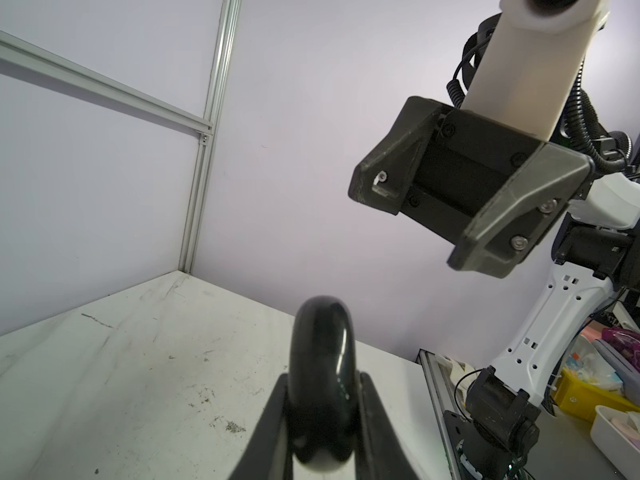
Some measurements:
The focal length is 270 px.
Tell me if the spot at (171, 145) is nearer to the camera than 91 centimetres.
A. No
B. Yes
B

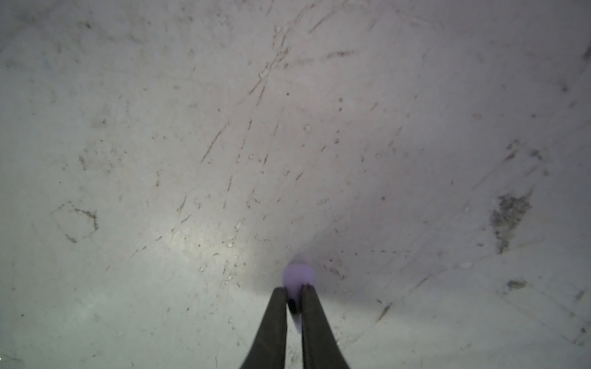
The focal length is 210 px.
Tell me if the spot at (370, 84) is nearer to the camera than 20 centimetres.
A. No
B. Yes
B

